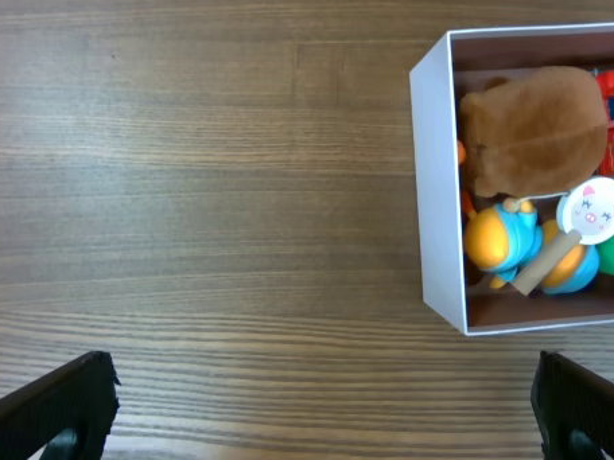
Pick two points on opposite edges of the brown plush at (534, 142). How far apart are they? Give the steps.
Actual size ≈ 8.2 cm
Opposite edges: (530, 73), (538, 194)
Size in pixels = √((538 − 530)² + (194 − 73)²) = 121 px
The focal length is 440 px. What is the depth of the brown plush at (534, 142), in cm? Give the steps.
Distance from the camera = focal length × actual size / size in pixels = 440 × 8.2 / 121 = 29.8 cm
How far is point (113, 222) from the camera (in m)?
0.35
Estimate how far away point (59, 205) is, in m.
0.34
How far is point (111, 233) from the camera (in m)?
0.35
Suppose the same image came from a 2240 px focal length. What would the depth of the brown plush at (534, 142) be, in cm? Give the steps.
Distance from the camera = focal length × actual size / size in pixels = 2240 × 8.2 / 121 = 151.8 cm
